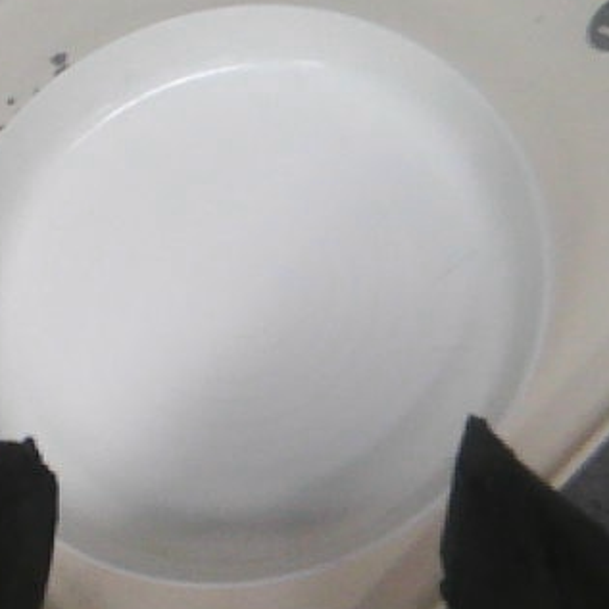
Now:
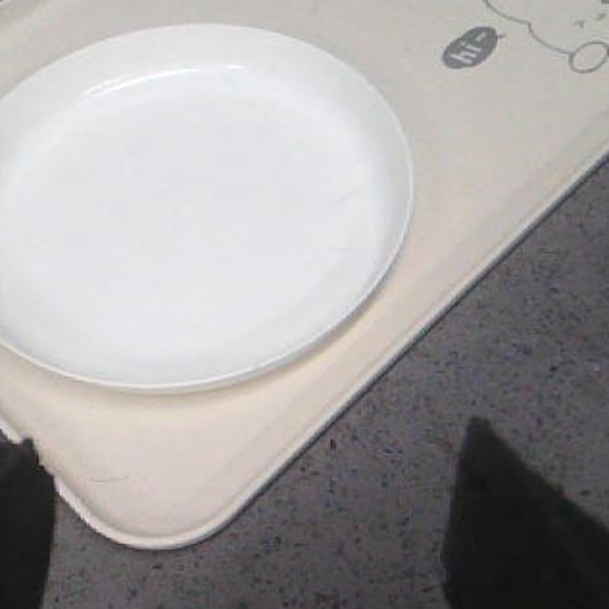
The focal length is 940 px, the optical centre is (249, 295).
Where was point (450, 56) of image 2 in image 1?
[599, 31]
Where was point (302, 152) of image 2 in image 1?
[394, 193]
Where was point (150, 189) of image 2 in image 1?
[197, 250]
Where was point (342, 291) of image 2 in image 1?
[453, 415]
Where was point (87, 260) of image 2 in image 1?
[122, 359]
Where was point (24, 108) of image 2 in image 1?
[28, 137]
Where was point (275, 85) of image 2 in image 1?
[356, 88]
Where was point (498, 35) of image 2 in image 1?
out of view
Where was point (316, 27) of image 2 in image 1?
out of view
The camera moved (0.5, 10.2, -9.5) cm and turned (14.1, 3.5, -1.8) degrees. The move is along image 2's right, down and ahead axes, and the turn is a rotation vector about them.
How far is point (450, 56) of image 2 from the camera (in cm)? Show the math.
In image 1: (599, 31)
Lens distortion: small
Corrected for the turn = (599, 31) rotated by (-14.1, -3.5, 1.8) degrees = (528, 281)
Parallax in y = 281 - 56 = 225 px
Pixels from centre = 281 - 295 = -14 px
Depth = (focal length · move down - pixels from centre · move ahead) / parallax = (940 · 10.2 - (-14) · (-9.5)) / 225 = (9588 - 133) / 225 = 9455 / 225 = 42.0 cm
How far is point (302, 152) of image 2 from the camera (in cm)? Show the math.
In image 1: (394, 193)
Lens distortion: small
Corrected for the turn = (394, 193) rotated by (-14.1, -3.5, 1.8) degrees = (335, 429)
Parallax in y = 429 - 152 = 277 px
Pixels from centre = 429 - 295 = 134 px
Depth = (focal length · move down - pixels from centre · move ahead) / parallax = (940 · 10.2 - 134 · (-9.5)) / 277 = (9588 - (-1273)) / 277 = 10861 / 277 = 39.2 cm
